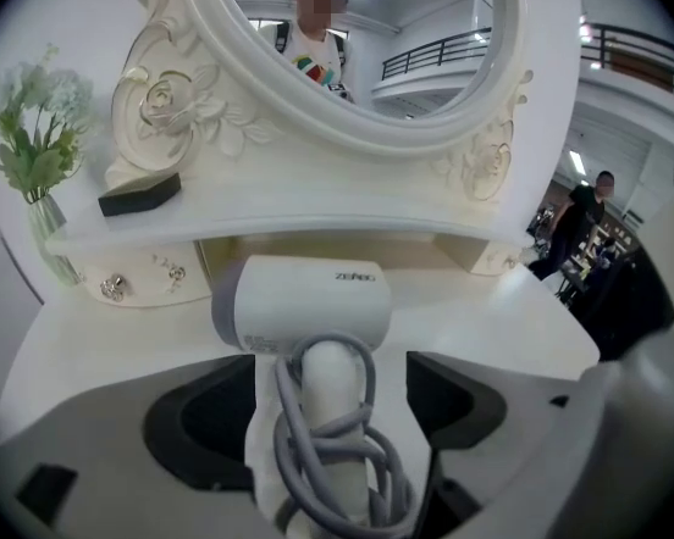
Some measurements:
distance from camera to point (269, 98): 143 mm.
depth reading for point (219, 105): 135 mm.
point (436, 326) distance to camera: 211 mm.
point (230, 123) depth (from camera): 153 mm.
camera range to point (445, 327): 211 mm.
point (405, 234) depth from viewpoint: 345 mm.
